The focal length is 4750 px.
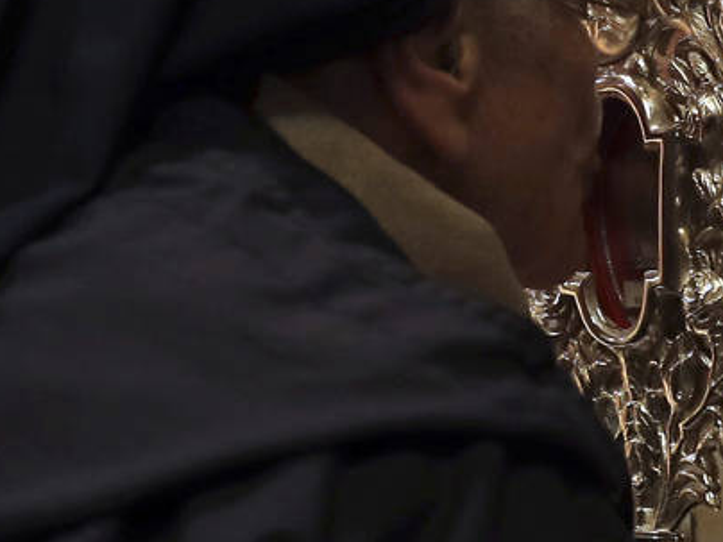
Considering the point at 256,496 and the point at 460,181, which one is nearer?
the point at 256,496

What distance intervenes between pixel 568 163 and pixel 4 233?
654 millimetres

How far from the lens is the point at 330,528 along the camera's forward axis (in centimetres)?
206

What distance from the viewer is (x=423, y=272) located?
239 centimetres

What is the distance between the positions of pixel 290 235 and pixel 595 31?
1309mm

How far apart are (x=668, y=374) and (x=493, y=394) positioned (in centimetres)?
150

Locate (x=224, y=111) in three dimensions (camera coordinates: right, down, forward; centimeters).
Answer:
(-7, -8, 235)

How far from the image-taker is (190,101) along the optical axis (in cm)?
235

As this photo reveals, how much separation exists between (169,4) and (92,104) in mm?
66

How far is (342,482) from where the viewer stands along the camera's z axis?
6.81 feet

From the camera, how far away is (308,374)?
211cm

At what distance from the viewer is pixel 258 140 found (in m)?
2.35

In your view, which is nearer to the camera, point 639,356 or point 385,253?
point 385,253

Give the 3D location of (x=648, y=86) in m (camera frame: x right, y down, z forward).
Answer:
(0.21, -0.14, 3.55)

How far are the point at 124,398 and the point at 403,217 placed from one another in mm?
378

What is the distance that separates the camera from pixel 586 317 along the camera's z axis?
3.73 metres

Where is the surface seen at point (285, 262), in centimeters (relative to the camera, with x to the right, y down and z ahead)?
(-4, 0, 222)

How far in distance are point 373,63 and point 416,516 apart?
462mm

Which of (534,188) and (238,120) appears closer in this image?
(238,120)

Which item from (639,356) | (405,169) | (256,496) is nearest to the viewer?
(256,496)

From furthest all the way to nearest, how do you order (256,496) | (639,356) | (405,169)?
(639,356) → (405,169) → (256,496)

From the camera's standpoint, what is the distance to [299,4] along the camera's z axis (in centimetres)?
234

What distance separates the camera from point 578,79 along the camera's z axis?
2.82 metres
